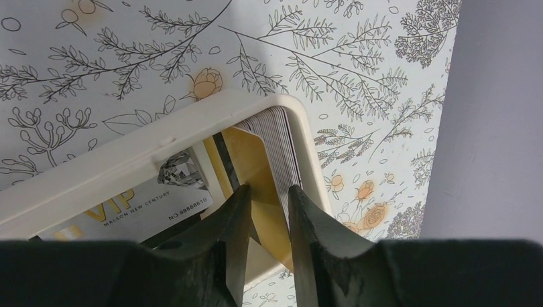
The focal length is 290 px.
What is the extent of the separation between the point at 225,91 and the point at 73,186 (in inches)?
3.72

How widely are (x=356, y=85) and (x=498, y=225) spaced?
199 mm

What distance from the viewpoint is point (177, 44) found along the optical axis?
15.6 centimetres

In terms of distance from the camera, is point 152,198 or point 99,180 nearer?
point 99,180

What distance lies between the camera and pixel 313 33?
18.6 centimetres

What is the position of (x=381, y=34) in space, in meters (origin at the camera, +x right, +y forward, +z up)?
(0.079, 0.208, 0.086)

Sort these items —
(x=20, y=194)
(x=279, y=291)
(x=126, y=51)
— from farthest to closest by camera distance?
(x=279, y=291)
(x=126, y=51)
(x=20, y=194)

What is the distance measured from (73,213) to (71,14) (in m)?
0.092

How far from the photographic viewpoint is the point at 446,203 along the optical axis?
1.048ft

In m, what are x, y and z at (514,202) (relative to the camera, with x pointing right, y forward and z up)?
(0.213, 0.252, -0.044)

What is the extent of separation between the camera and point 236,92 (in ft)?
0.532

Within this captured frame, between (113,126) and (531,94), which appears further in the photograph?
(531,94)

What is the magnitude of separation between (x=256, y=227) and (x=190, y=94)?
8.5 centimetres

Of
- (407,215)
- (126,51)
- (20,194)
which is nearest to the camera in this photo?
(20,194)

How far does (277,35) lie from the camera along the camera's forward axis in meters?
0.177

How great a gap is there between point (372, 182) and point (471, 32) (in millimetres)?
149

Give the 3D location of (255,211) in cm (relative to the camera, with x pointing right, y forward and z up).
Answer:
(-0.9, 15.3, -3.1)

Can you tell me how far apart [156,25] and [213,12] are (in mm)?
31

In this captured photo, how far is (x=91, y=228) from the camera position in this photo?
15.5cm

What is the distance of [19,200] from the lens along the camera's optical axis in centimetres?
11.9

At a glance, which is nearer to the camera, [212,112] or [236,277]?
[236,277]

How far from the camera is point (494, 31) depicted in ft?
0.749

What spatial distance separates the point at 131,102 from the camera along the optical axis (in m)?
0.157
